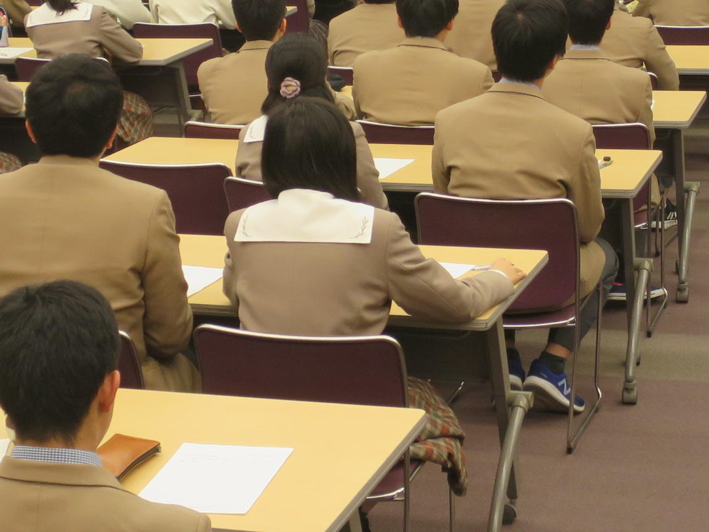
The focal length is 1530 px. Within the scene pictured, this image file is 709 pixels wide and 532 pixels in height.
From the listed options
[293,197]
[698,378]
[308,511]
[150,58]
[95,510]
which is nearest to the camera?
[95,510]

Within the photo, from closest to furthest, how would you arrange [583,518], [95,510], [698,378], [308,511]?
[95,510] < [308,511] < [583,518] < [698,378]

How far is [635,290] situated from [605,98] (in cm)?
69

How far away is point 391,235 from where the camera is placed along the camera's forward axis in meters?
3.15

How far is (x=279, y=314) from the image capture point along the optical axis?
323cm

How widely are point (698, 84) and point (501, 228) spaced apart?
9.95 ft

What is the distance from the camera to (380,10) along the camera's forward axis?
6305 mm

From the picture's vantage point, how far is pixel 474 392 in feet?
15.7

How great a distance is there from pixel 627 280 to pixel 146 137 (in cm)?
302

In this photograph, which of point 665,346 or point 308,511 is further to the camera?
point 665,346

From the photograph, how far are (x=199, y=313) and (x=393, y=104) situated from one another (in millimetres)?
1641

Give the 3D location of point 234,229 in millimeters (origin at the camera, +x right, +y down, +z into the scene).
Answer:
(-256, -78, 3286)

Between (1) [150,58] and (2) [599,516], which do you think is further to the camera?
(1) [150,58]

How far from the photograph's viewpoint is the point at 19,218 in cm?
333

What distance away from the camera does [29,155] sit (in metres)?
6.78

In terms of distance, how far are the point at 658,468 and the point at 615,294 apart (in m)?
1.37

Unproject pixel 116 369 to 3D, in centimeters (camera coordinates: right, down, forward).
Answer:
(-33, 14, 219)

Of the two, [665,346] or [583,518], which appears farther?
[665,346]

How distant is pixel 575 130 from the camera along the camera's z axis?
405 centimetres

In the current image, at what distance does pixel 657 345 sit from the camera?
5.10 metres

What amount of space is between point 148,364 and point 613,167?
5.66 ft

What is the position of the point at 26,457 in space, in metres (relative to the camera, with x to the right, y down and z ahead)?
(-0.42, 0.24, 2.01)

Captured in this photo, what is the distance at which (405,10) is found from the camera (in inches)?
198
